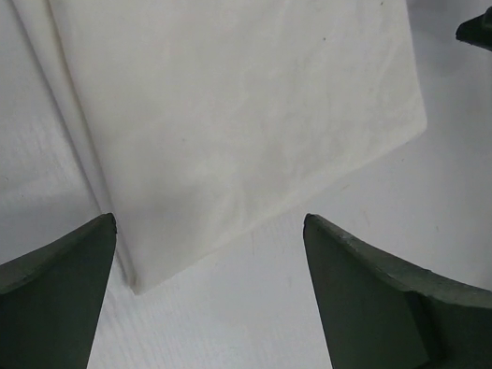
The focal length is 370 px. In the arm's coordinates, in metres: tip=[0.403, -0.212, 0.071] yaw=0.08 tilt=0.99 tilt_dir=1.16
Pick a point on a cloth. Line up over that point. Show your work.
Cloth: at (224, 81)
Spot straight below the gripper: (157, 210)
Error right in the image: about 0.034 m
Error up in the image: about 0.066 m
Image right, in the arm's axes = (cos(yaw), sin(yaw)) = (cos(0.08), sin(0.08)) = (0.997, 0.080)
Image up, in the arm's axes = (-sin(yaw), cos(yaw)) = (-0.080, 0.997)
Move = error right * image right + error up * image up = 0.034 * (0.997, 0.080) + 0.066 * (-0.080, 0.997) = (0.029, 0.069) m
Goal = tip + move = (0.403, -0.212) + (0.029, 0.069) = (0.432, -0.143) m
Length of the move = sqrt(0.029^2 + 0.069^2) = 0.075 m
Already lined up (within 0.02 m)? 0.075 >= 0.02, so no
